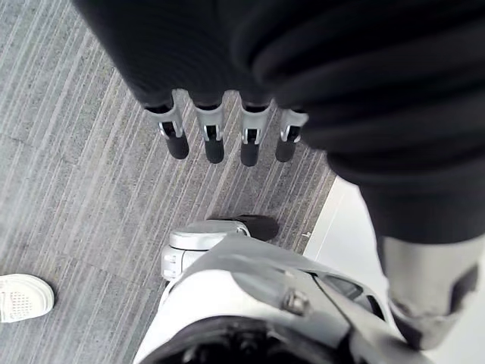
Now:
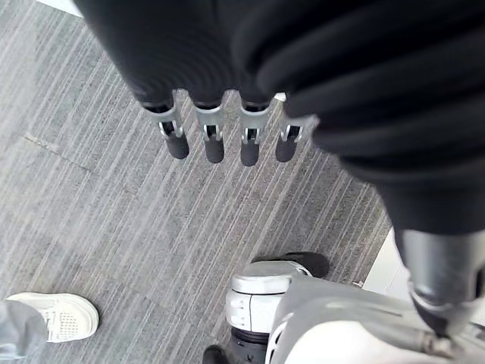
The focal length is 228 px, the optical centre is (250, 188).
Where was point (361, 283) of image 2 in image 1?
[308, 234]
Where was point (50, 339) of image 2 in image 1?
[3, 319]
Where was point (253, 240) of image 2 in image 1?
[206, 202]
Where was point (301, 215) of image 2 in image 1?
[252, 174]
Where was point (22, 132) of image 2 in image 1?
out of view
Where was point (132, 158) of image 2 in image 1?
[68, 124]
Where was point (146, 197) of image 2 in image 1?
[88, 166]
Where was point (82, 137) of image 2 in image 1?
[8, 105]
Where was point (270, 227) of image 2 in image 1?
[223, 188]
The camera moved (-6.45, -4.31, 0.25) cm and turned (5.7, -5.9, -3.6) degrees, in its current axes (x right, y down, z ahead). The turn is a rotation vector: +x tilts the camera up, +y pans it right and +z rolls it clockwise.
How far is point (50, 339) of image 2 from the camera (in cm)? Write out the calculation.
In image 1: (3, 319)
Lens distortion: too large to triangulate
Depth by eye ~ 56.5 cm
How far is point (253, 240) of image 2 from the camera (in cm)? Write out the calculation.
In image 1: (206, 202)
Lens distortion: small
Corrected for the turn = (206, 202) rotated by (-5.7, 5.9, 3.6) degrees = (228, 223)
Shift in x = 228 - 253 = -25 px
Pixels from centre = 228 - 250 = -22 px
Depth = (focal length * move right - pixels from centre * move ahead) / shift = (228 * (-6.45) - (-22) * 0.25) / (-25) = (-1470.6 - (-5.5)) / (-25) = -1465.1 / (-25) = 58.6 cm
